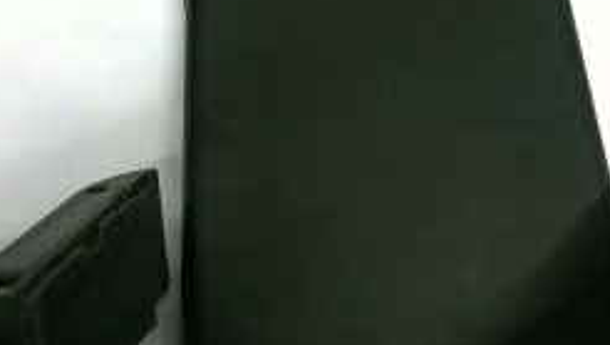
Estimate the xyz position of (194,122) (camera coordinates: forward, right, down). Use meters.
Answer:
(0.093, -0.018, -0.008)

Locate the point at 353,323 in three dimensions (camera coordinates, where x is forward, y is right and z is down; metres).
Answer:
(0.086, 0.008, 0.024)

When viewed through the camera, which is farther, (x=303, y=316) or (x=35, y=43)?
(x=35, y=43)

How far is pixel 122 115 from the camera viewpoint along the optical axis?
0.111 m

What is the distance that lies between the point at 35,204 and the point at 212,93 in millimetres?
42

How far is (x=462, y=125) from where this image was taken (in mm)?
91

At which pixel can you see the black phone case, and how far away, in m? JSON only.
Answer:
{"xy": [393, 167], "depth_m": 0.089}

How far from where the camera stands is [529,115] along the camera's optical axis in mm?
91

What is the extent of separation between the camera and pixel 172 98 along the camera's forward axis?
11.1cm

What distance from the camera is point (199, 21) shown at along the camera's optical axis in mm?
98

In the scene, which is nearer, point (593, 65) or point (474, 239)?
point (474, 239)

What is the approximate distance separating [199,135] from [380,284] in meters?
0.039

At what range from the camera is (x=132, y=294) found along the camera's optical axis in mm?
80

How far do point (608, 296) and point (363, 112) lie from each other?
0.050m

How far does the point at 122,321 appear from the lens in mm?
78

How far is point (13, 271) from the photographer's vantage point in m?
0.062

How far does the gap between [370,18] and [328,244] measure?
1.62 inches
